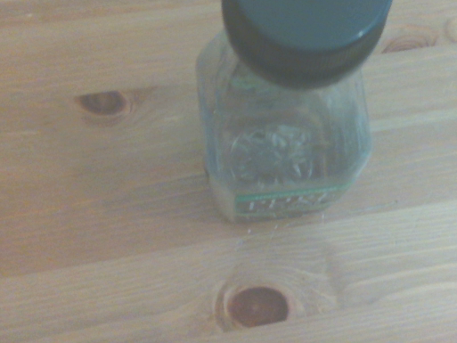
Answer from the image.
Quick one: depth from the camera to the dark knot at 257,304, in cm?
The dark knot at 257,304 sits about 27.6 centimetres away.

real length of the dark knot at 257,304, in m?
Somewhere around 0.029 metres.

